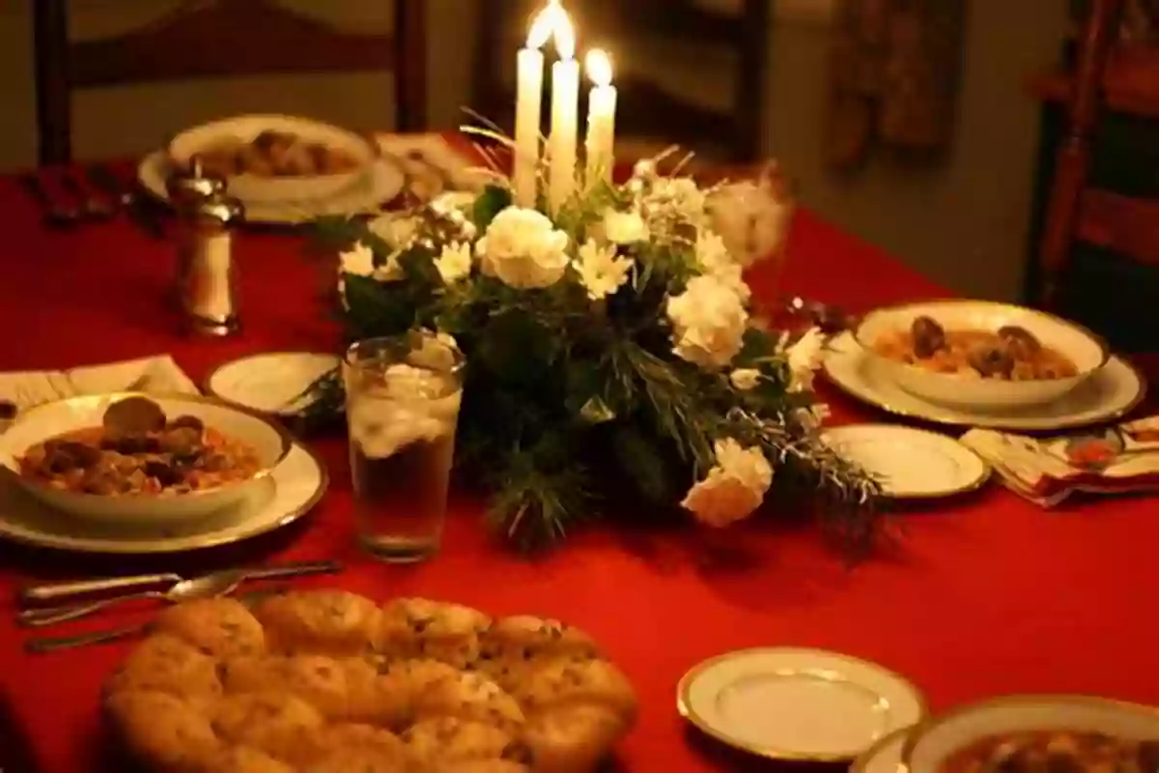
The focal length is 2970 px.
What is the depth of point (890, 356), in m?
2.517
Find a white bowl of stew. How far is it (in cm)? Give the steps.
Position in the image: (979, 354)
Opposite edges: (857, 340), (1105, 363)
Size in the image = √((1105 − 857)² + (363 − 340)²) = 249 px
Physical size ≈ 21.1 cm
Distance from the camera = focal length × physical size / size in the image = 2970 × 21.1 / 249 = 251.7 cm
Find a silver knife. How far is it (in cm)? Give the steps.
Position in the image: (161, 580)
Opposite edges: (19, 593), (340, 563)
Size in the image = √((340 − 19)² + (593 − 563)²) = 322 px
Physical size ≈ 22.4 cm
Distance from the camera = focal length × physical size / size in the image = 2970 × 22.4 / 322 = 206.6 cm
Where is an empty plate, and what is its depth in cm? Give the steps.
Position in the image: (798, 702)
Opposite edges: (677, 696), (925, 709)
Size in the image = √((925 − 677)² + (709 − 696)²) = 248 px
Physical size ≈ 16.4 cm
Distance from the camera = focal length × physical size / size in the image = 2970 × 16.4 / 248 = 196.4 cm
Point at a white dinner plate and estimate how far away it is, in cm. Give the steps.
Position in the image: (1031, 418)
Opposite edges: (829, 379), (1132, 407)
Size in the image = √((1132 − 829)² + (407 − 379)²) = 304 px
Physical size ≈ 25.6 cm
Distance from the camera = focal length × physical size / size in the image = 2970 × 25.6 / 304 = 250.1 cm
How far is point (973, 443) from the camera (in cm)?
238.2
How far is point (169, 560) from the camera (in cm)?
212.9
